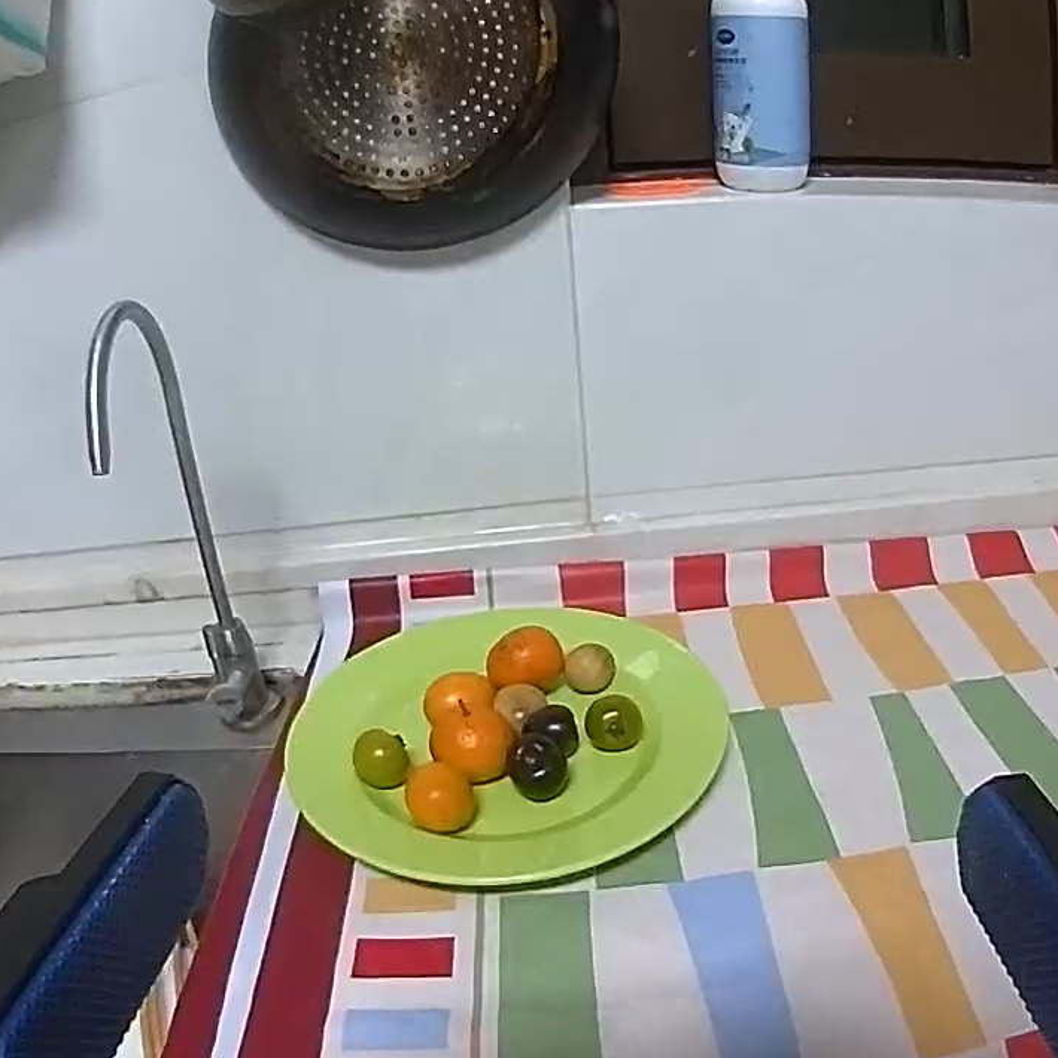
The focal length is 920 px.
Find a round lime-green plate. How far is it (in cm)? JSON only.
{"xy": [622, 802], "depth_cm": 40.3}
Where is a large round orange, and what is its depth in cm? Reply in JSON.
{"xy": [522, 654], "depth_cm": 47.5}
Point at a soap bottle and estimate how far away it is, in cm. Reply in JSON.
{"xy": [754, 15], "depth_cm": 47.9}
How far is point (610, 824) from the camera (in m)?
0.385
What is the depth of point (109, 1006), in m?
0.077
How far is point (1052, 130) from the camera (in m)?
0.578
